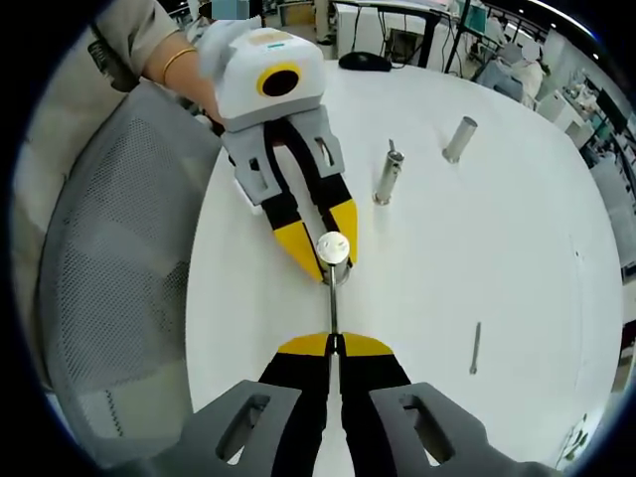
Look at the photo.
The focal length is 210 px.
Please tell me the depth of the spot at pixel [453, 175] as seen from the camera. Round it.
22 cm
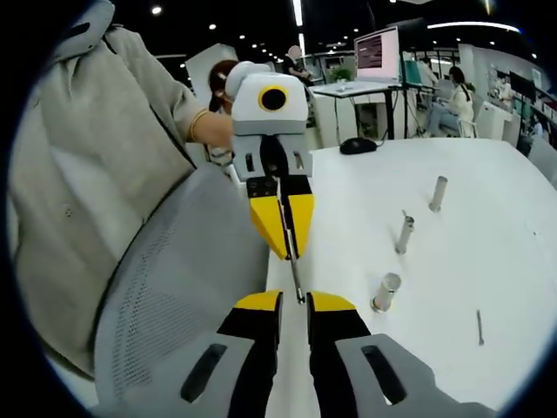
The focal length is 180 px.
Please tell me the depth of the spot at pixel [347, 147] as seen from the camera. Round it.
47 cm
